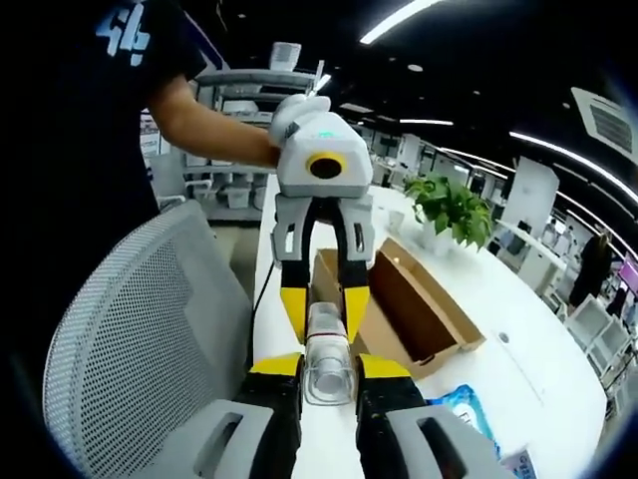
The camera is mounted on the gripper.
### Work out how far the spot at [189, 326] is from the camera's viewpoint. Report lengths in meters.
0.191 m

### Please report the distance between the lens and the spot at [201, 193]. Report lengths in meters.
1.773 m

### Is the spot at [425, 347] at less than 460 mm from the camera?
Yes

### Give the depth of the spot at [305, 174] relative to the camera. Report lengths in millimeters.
148 mm

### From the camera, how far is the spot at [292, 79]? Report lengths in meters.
1.652 m

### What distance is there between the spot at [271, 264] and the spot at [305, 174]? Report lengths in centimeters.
39.1 cm

